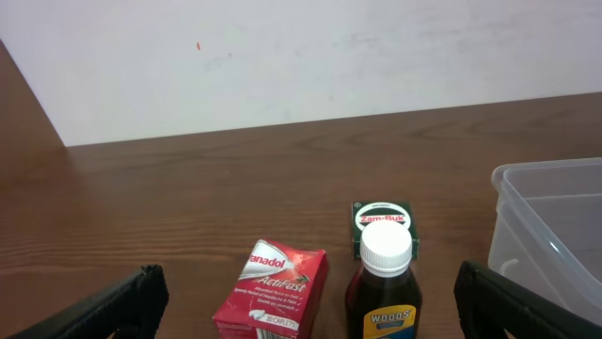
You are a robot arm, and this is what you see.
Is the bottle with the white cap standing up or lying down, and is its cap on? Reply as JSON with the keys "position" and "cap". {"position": "upright", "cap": "on"}
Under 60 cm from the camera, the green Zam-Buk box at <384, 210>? Yes
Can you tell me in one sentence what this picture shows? A red Panadol box, a dark Woods' bottle with a white cap and a green Zam-Buk package sit on a brown wooden surface, with part of a pale plastic bin at the right and dark gripper fingers at the lower edges.
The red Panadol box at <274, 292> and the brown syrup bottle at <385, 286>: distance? The distance is about 10.0 cm.
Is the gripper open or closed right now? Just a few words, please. It's open.
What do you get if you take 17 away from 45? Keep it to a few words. 28
